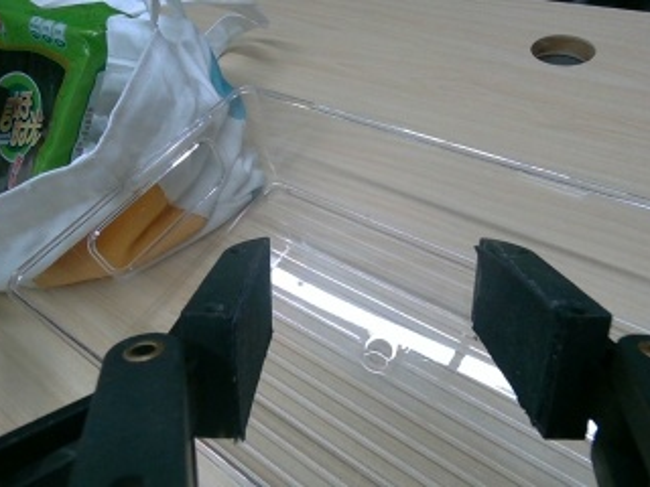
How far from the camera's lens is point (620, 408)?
0.213 feet

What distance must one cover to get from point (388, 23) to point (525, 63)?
14.2cm

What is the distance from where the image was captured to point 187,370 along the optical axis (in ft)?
0.22

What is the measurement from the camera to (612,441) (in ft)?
0.22

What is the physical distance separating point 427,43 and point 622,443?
39.4 cm

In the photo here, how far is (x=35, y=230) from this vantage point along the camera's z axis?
21.4cm

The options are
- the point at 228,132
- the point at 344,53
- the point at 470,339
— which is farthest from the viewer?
the point at 344,53

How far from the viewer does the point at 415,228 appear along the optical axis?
267 mm

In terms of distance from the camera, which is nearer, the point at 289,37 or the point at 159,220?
the point at 159,220

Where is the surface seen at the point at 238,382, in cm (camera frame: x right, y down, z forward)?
(-1.4, 2.3, 7.4)

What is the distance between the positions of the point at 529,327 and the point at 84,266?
25.0 centimetres

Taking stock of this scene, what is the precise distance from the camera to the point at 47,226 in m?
0.21

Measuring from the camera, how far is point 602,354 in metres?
0.07

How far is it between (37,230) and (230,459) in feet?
0.47

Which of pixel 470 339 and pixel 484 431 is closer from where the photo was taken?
pixel 484 431

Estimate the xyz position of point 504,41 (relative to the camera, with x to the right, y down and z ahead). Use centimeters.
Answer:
(15.7, -17.7, 37.9)

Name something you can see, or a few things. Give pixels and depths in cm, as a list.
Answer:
- bag (171, 82): 23.2 cm
- tray (435, 183): 28.7 cm

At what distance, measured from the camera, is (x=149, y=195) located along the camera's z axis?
243mm
